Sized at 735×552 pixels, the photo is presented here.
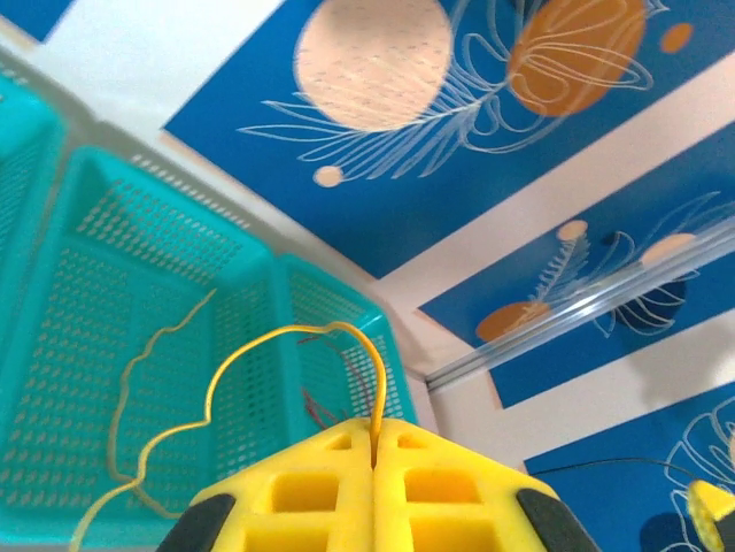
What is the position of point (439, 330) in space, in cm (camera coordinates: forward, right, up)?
(95.2, 14.9, -11.6)

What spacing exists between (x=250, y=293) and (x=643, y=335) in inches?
29.65

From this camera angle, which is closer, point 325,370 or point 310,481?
point 310,481

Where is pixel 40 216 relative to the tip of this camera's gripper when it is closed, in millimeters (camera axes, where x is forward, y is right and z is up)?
(263, -263, 82)

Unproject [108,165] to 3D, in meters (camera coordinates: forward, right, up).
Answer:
(0.452, -0.262, 0.111)

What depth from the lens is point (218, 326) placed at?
1.893 feet

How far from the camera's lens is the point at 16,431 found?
35.7cm

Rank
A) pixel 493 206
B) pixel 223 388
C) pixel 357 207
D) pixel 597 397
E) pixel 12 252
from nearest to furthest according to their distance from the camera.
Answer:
pixel 12 252 → pixel 223 388 → pixel 357 207 → pixel 493 206 → pixel 597 397

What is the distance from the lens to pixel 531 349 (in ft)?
3.280

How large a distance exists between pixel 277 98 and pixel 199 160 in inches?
5.00

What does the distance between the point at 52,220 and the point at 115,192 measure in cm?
11.9

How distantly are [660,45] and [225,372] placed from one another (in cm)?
65.7

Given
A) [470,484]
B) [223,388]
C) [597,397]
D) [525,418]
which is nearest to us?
[470,484]

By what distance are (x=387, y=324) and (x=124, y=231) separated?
1.414 feet

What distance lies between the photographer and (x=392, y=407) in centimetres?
69.9

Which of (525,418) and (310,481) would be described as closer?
(310,481)

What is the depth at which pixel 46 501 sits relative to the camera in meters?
0.349

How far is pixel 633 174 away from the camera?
0.702 metres

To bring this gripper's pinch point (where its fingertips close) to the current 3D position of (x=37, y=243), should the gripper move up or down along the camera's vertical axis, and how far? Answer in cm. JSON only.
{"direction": "up", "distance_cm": 5.9}

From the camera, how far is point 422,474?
72 millimetres

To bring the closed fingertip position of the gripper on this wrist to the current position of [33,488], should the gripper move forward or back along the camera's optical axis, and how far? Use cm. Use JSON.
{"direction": "forward", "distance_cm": 25.4}

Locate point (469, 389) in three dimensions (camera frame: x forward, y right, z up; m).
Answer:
(1.049, 0.234, -0.264)

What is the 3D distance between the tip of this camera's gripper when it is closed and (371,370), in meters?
0.668

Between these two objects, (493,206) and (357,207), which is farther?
(493,206)

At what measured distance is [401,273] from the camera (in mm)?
786

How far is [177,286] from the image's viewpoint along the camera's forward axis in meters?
0.570

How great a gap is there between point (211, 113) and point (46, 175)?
18.7cm
